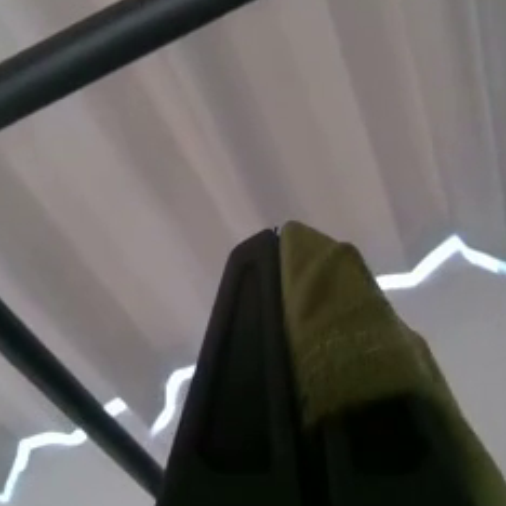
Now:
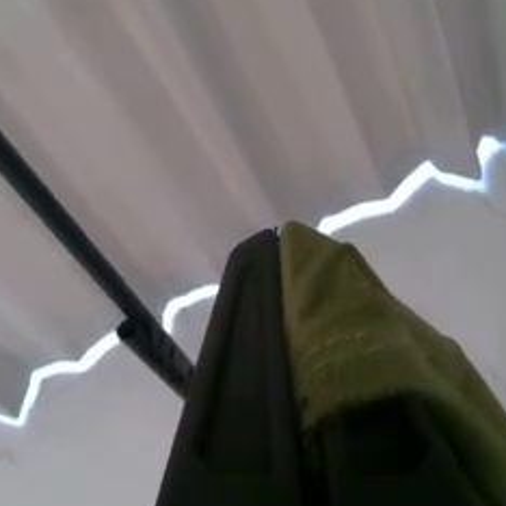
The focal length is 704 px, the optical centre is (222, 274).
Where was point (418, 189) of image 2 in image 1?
[442, 264]
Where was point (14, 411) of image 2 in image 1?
out of view
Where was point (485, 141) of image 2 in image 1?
out of view
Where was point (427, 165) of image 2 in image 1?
[454, 240]
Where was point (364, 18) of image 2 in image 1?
[409, 95]
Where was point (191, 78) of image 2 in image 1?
[218, 152]
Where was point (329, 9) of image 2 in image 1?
[374, 85]
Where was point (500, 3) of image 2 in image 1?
out of view
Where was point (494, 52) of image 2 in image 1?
out of view
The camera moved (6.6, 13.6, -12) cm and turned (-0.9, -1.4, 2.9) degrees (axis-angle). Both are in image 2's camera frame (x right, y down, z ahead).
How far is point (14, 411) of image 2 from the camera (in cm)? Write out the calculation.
Same point in image 1: out of view, so can't triangulate
Depth ≈ 168.6 cm
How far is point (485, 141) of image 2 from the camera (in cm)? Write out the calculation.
Same point in image 1: out of view, so can't triangulate
Depth ≈ 155.6 cm
